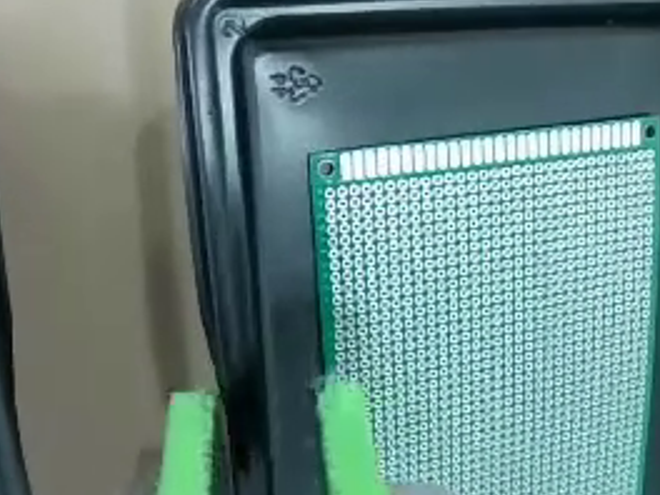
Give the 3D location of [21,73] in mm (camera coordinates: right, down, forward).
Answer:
(-58, -32, 162)

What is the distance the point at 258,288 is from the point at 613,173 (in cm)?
8.3

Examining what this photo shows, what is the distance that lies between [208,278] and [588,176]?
0.090 m

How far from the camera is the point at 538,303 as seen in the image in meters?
0.199

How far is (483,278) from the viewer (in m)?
0.195

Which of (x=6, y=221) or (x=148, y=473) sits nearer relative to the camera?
(x=6, y=221)

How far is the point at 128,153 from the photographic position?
170 millimetres

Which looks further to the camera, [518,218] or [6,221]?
[518,218]

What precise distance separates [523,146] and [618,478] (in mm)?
92

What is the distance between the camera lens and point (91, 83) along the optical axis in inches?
6.51

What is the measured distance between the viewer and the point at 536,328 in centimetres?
20.1

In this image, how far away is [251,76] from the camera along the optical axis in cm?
17.0

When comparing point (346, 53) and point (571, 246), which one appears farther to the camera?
point (571, 246)

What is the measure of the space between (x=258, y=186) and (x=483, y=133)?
4.9 cm

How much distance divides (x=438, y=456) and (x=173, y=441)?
8.5 cm

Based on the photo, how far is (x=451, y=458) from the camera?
205mm

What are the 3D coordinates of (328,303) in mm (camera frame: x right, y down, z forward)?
(0, 12, 187)

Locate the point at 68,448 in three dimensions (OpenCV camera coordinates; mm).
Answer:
(-55, 43, 184)

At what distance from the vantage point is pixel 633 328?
207 mm

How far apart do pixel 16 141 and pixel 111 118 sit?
1.9 centimetres

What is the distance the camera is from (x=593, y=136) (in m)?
0.192
